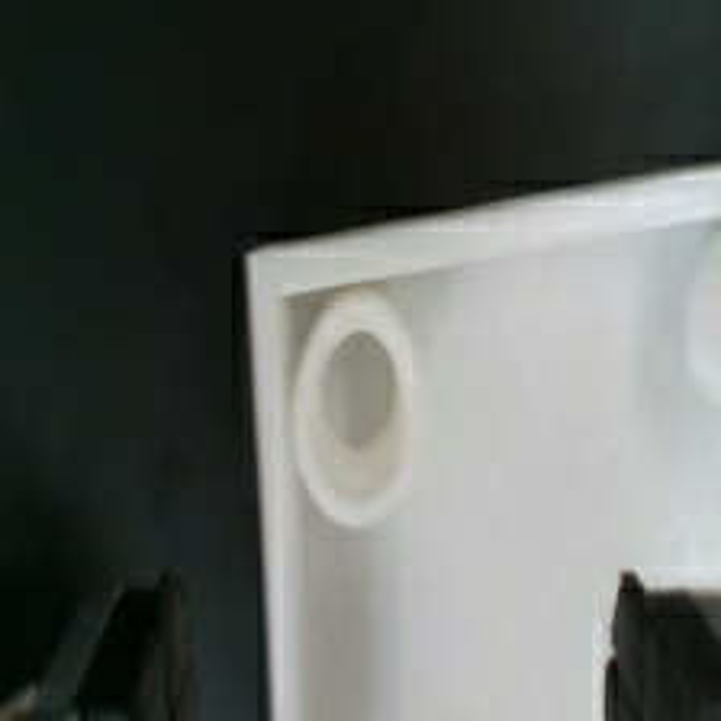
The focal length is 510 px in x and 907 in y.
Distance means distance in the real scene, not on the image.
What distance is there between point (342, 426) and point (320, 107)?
5.4 cm

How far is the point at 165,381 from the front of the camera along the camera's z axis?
154mm

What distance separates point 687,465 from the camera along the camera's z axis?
15.9cm

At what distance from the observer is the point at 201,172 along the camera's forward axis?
5.86 inches

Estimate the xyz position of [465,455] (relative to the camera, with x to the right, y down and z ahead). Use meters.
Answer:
(0.031, 0.017, 0.157)

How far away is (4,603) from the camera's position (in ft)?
0.521

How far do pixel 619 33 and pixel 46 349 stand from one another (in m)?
0.176

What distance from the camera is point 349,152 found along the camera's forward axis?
0.149 meters

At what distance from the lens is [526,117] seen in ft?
0.489

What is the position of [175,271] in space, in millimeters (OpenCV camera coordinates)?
(-56, -14, 151)

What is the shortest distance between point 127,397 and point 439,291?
9.6 centimetres

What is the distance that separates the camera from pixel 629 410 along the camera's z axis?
6.16 inches

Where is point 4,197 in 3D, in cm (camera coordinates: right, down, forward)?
(-10.5, -2.6, 14.8)

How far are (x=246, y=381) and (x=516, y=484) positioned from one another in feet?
0.280

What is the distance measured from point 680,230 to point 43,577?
204 mm

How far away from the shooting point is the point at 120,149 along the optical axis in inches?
5.82

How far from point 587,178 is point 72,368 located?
0.157 metres

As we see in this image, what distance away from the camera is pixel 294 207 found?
15.0 centimetres
